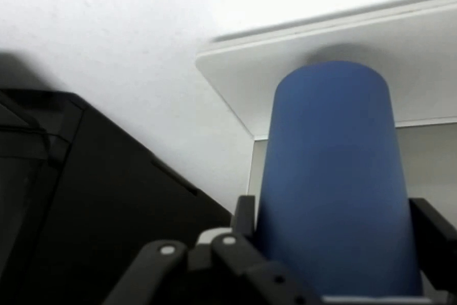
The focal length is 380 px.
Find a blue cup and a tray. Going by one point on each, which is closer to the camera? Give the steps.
Blue cup: pixel (336, 161), depth: about 14.7 cm
Tray: pixel (456, 69), depth: about 20.6 cm
Compare the depths: 14.7 < 20.6
Closer: blue cup
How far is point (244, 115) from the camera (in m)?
0.27
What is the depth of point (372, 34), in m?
0.19
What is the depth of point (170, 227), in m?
0.43
